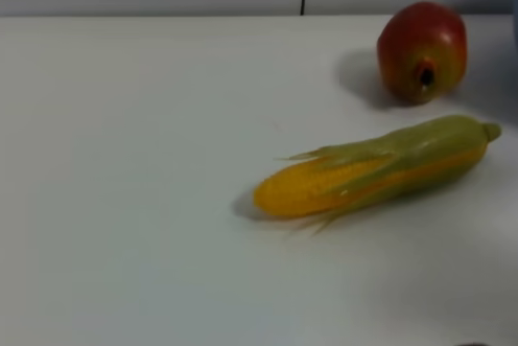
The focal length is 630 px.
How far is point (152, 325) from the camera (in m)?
0.39
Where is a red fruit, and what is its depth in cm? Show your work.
Location: (422, 48)
Edge pixels: (421, 2), (421, 102)
Span in the image = 102 - 2 = 100 px
True span ≈ 7.4 cm
Distance from the camera = focal length × true span / span in the image = 630 × 7.4 / 100 = 46.6 cm
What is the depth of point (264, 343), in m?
0.38
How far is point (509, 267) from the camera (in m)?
0.41
